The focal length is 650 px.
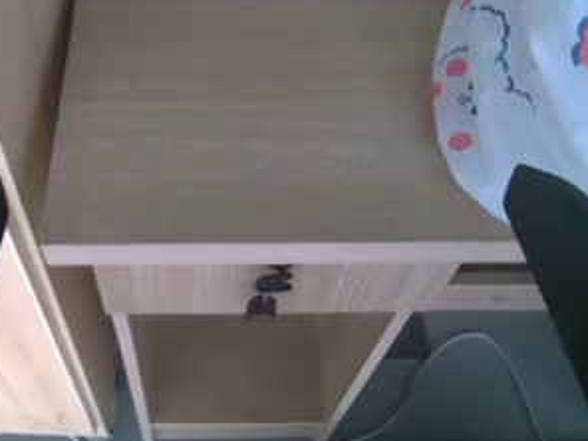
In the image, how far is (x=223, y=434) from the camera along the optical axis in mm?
1050

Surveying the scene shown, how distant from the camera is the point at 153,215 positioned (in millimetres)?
471

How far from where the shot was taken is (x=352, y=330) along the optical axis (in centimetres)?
85.8

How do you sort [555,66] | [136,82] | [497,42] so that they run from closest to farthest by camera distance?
1. [555,66]
2. [497,42]
3. [136,82]

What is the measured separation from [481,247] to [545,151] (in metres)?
0.081

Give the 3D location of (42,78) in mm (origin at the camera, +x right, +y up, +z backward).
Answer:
(-212, 119, -533)

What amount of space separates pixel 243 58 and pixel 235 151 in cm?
10.5

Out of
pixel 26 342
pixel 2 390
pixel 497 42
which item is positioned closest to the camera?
pixel 497 42

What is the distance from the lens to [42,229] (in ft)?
1.485

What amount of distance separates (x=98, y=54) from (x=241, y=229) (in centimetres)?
21.2

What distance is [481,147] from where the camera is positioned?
490 mm

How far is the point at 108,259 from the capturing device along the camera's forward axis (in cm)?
46.4

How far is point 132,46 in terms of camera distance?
563mm

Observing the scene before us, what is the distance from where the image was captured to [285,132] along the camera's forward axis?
20.87 inches

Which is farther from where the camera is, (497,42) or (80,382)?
(80,382)

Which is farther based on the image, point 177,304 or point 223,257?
point 177,304

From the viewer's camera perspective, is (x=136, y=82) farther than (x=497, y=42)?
Yes

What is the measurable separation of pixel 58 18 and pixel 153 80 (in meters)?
0.117

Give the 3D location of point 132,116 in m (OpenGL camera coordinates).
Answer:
(-0.131, 0.083, -0.519)

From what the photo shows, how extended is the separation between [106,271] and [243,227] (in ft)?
0.396

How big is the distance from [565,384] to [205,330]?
64.4cm

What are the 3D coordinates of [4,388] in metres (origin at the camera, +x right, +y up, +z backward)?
(-0.372, -0.217, -0.805)

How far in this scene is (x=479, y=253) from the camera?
1.661ft
